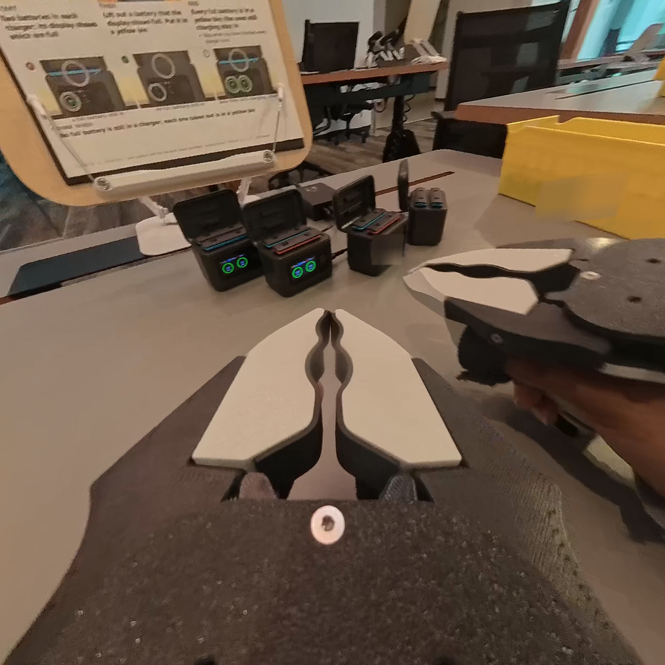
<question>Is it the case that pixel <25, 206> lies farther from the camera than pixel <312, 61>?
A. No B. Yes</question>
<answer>B</answer>
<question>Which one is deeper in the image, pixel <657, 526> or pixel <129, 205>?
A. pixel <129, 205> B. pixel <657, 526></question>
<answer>A</answer>
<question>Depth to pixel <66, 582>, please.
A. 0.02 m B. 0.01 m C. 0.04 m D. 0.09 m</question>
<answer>C</answer>
